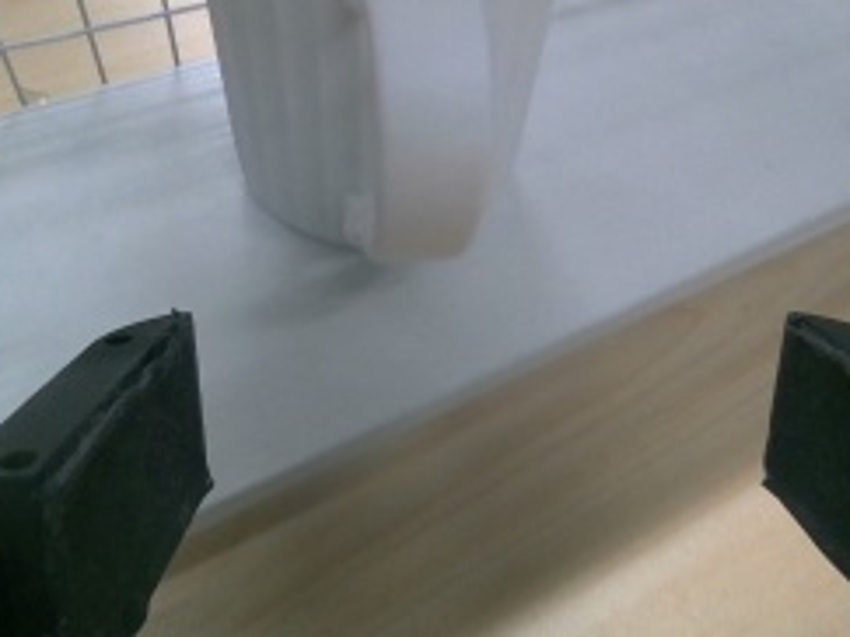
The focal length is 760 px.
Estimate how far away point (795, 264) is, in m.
0.236
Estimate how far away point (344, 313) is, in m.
0.195
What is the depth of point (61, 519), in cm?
6.6
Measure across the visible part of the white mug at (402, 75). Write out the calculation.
Real size ≈ 7.3 cm
Edge pixels: (225, 75), (533, 75)
Apparent size = 533 − 225 = 308 px
